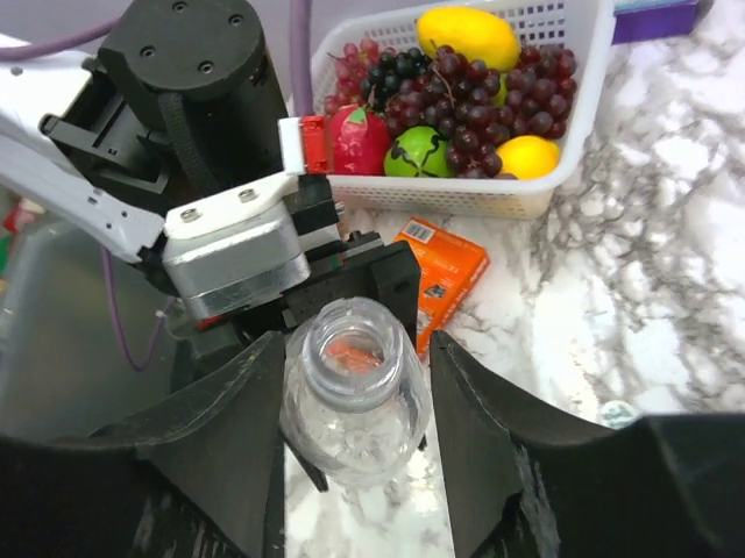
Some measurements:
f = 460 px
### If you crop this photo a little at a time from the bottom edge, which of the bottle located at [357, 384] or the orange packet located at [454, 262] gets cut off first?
the bottle

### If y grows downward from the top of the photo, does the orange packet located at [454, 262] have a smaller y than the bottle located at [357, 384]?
yes

